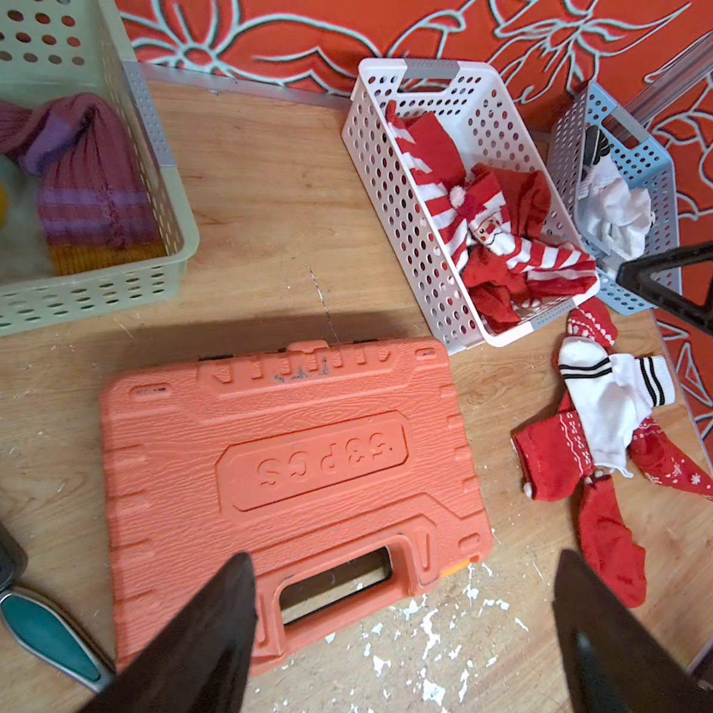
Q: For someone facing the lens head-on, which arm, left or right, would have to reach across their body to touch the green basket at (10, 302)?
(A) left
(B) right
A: (A) left
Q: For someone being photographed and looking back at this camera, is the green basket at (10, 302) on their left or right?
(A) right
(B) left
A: (A) right
